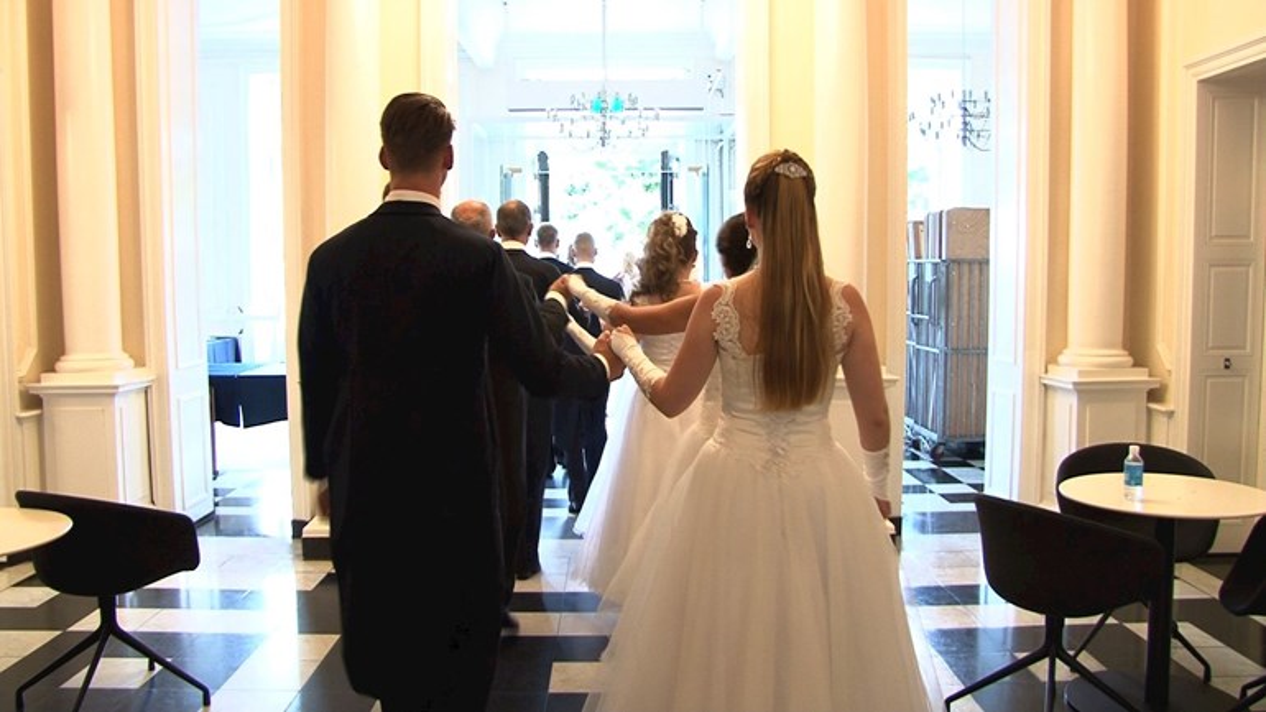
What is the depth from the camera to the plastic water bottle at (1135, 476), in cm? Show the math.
Opposite edges: (1133, 444), (1133, 500)
Real size across the line of sight ~ 19.2 cm
Size in pixels = 500 - 444 = 56 px
Focal length ~ 1000 px
Depth = focal length * real size / size in pixels = 1000 * 19.2 / 56 = 342.9 cm
